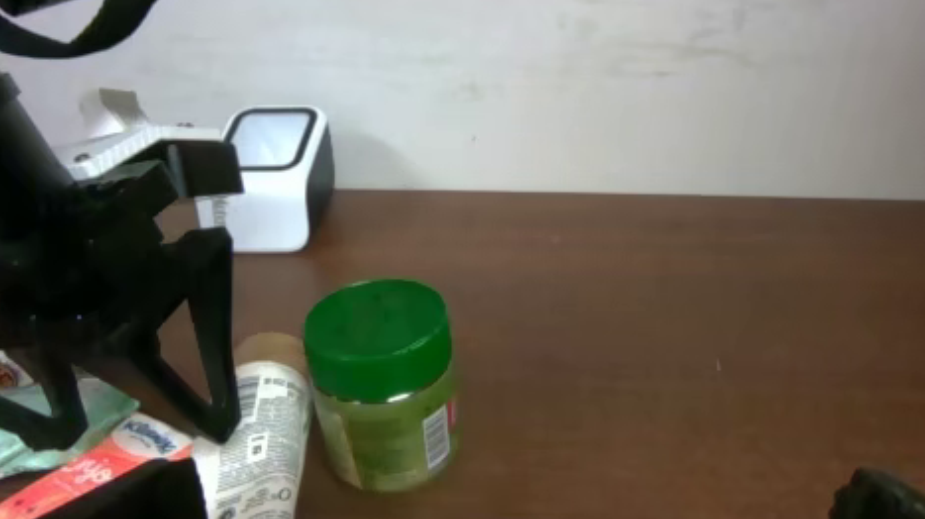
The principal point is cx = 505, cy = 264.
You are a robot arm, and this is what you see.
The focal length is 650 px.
Give me the signed offset of the barcode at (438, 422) from the camera along each of the axes x forward, y right, z up, in inches. (11.8, -1.2, -2.9)
Can you work out the 3D position of the jar relative to the camera? Please use x forward, y right, z up and give the numbers in inches. (11.2, -2.2, -1.1)
